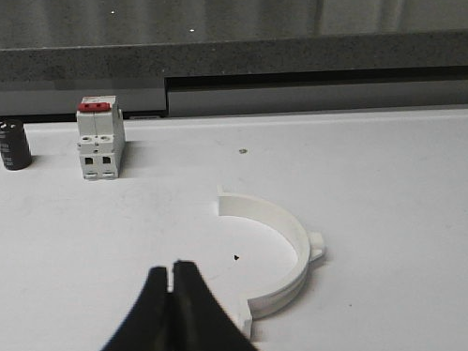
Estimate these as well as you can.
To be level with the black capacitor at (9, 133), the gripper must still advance 35.4cm.
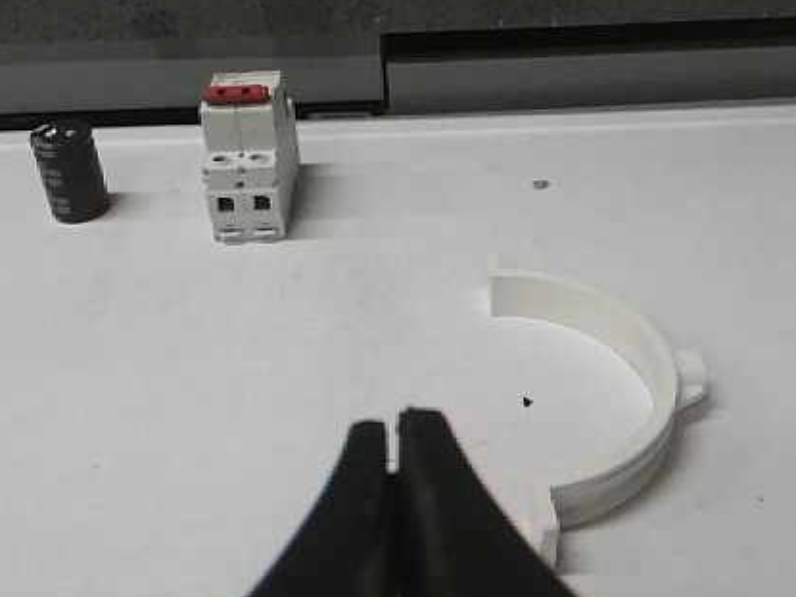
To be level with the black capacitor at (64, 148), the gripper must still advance 35.4cm.
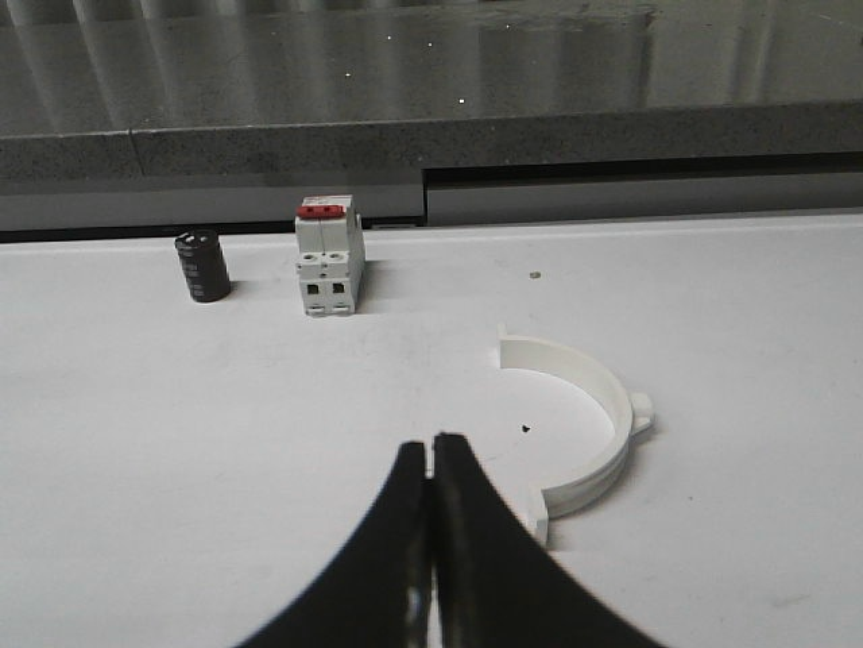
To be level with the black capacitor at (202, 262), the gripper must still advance 35.4cm.
